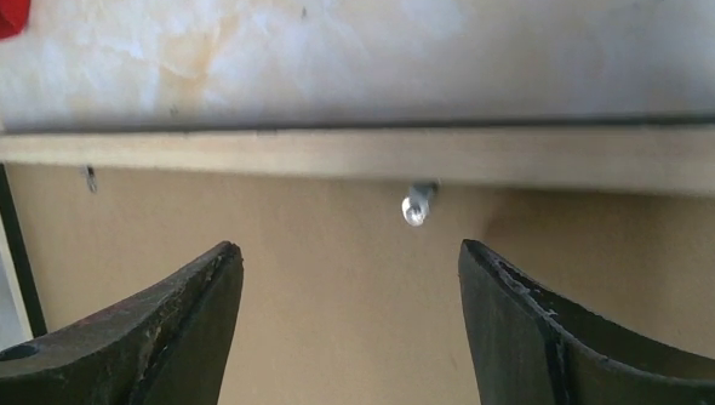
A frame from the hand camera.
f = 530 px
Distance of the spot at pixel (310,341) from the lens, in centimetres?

22.3 centimetres

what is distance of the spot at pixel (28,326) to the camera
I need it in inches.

13.6 inches

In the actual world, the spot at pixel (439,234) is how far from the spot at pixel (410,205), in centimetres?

1.3 centimetres

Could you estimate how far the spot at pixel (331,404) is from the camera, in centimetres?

22.6 centimetres

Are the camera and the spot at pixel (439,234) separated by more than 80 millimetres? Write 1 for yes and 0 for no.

1

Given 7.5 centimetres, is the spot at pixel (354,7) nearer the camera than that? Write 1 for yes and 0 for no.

0

